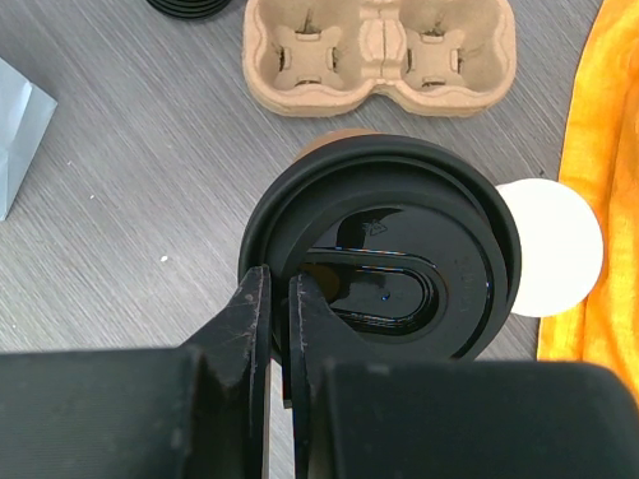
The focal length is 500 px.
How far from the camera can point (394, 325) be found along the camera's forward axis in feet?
0.509

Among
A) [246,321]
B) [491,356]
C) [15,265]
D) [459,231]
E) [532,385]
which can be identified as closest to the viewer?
[532,385]

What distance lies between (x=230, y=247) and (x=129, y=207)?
0.303 feet

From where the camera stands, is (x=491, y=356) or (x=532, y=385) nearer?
(x=532, y=385)

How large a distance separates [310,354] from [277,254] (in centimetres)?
6.4

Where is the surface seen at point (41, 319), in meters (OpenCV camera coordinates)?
(-0.232, 0.067, 0.406)

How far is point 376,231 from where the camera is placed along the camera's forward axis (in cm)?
14.3

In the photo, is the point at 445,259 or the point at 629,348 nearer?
the point at 445,259

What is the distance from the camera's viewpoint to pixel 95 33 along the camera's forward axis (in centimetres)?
41.2

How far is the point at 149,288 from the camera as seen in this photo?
1.372ft

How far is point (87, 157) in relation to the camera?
1.350 feet

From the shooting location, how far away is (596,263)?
1.082 ft

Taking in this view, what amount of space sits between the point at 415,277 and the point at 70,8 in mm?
414

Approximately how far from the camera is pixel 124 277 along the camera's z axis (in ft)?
1.363

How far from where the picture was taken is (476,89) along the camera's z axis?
1.355 feet

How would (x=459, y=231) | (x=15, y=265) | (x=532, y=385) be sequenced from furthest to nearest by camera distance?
(x=15, y=265) > (x=459, y=231) > (x=532, y=385)

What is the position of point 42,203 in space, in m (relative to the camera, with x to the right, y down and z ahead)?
(-0.233, -0.030, 0.407)

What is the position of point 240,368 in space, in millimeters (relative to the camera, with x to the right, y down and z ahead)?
(-12, 19, 75)

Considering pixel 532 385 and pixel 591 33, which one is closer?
pixel 532 385

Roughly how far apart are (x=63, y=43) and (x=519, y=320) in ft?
1.542

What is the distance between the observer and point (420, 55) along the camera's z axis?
16.85 inches

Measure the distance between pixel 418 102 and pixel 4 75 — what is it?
296mm

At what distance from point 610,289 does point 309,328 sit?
0.410m
